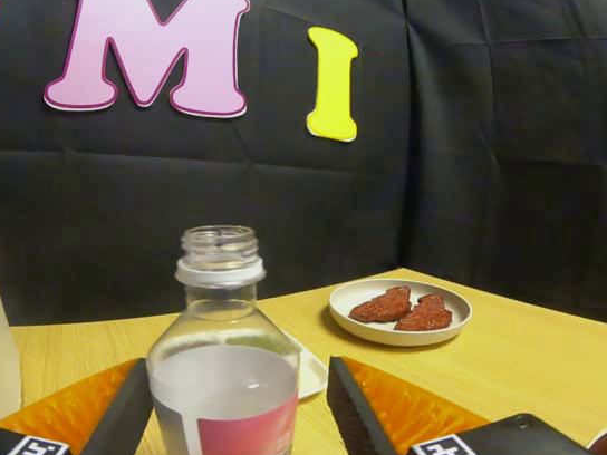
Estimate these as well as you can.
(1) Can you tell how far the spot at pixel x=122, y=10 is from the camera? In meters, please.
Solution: Approximately 0.410 meters.
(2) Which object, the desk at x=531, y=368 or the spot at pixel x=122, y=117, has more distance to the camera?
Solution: It's the spot at pixel x=122, y=117.
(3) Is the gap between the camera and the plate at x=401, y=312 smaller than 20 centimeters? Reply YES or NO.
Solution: NO
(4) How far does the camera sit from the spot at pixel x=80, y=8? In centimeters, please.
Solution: The camera is 36.4 centimeters from the spot at pixel x=80, y=8.
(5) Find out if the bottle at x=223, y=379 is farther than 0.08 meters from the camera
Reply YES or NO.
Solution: YES
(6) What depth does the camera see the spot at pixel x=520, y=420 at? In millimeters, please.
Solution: About 75 millimeters from the camera.
